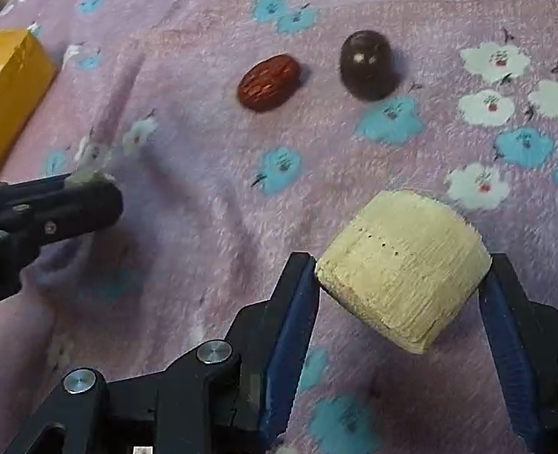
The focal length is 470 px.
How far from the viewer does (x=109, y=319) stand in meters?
0.183

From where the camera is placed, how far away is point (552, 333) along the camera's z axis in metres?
0.077

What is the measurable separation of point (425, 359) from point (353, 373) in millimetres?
22

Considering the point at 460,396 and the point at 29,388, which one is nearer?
the point at 460,396

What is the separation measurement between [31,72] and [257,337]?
0.983 ft

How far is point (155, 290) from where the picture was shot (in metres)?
0.180

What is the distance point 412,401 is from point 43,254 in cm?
18.8

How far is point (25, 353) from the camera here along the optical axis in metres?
0.198

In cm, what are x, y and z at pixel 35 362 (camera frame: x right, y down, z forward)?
(-11.8, 6.7, 19.3)

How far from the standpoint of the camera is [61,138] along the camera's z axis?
10.32 inches

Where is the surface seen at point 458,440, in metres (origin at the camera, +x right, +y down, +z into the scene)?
(0.046, 0.062, 0.114)

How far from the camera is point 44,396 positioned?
182mm

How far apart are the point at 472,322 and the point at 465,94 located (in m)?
0.088

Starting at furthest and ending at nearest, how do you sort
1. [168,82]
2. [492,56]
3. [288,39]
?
[168,82], [288,39], [492,56]

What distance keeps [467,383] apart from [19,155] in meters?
0.295

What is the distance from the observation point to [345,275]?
102 millimetres

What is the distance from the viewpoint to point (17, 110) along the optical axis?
29.1cm

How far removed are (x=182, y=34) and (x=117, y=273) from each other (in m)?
0.146

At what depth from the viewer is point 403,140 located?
0.533ft

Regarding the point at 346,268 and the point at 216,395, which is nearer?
the point at 216,395

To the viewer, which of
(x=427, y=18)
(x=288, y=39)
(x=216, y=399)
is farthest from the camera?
(x=288, y=39)

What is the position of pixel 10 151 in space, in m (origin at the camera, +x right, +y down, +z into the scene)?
(-0.196, -0.042, 0.291)
